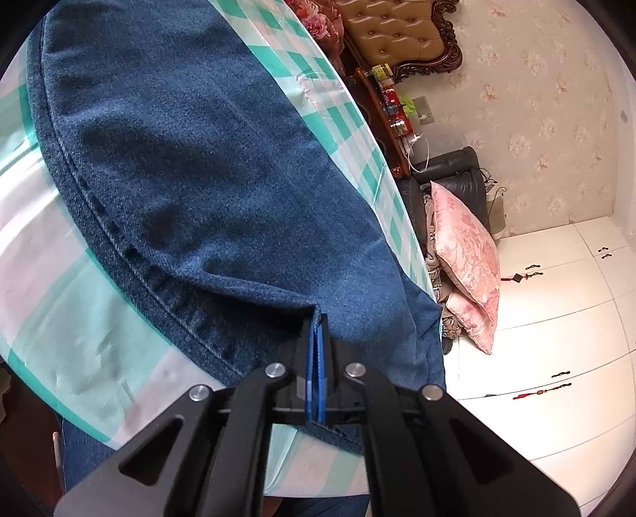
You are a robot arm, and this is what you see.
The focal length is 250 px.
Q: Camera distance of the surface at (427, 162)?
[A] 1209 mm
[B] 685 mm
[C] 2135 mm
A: [A] 1209 mm
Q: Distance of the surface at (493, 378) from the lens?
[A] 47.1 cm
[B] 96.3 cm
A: [B] 96.3 cm
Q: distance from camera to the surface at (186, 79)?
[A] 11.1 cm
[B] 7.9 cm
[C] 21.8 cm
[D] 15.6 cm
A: [A] 11.1 cm
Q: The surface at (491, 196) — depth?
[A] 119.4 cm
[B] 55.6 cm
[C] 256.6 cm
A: [A] 119.4 cm
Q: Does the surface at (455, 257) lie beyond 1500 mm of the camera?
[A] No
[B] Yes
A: [A] No
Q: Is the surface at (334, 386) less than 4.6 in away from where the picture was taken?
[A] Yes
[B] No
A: [A] Yes
